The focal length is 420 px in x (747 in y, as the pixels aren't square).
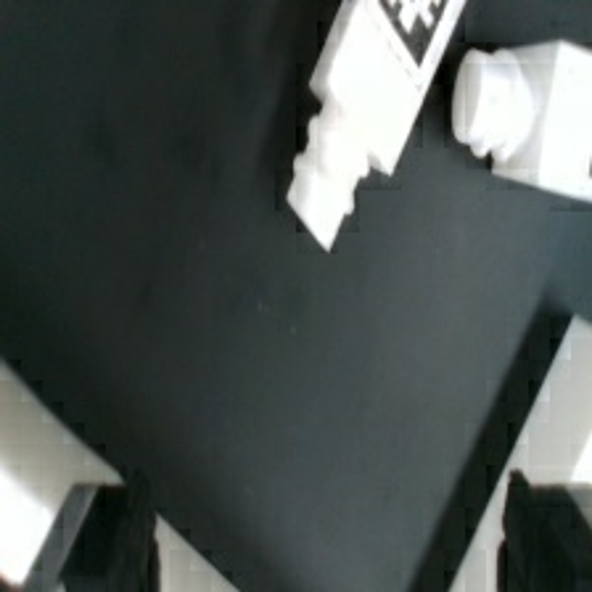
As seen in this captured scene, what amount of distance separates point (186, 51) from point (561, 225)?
0.563 feet

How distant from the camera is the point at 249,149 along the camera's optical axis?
0.544 feet

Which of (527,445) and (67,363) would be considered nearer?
(67,363)

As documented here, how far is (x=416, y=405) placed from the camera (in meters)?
0.194

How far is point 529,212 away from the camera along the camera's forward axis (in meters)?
0.191

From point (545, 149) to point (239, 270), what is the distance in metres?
0.120

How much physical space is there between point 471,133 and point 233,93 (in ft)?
0.300

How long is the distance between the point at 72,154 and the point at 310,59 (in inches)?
3.61

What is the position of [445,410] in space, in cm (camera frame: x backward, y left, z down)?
(-19.7, -6.8, 3.2)

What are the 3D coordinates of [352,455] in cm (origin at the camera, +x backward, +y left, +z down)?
(-19.1, -2.4, 4.3)

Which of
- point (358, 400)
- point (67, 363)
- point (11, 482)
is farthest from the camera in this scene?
point (358, 400)

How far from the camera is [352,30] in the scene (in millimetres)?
138

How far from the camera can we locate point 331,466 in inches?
7.49

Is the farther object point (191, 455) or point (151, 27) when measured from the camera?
point (191, 455)

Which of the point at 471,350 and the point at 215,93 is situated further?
the point at 471,350

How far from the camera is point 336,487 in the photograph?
0.192 metres

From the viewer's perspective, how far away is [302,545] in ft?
0.633

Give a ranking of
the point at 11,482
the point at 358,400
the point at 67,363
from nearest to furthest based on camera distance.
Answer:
the point at 11,482 → the point at 67,363 → the point at 358,400

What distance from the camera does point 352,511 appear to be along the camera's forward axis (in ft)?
0.641

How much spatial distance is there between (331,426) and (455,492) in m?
0.067

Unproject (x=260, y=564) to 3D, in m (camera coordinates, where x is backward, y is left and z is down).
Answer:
(-0.190, 0.018, 0.070)

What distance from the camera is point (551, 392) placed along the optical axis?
0.199m
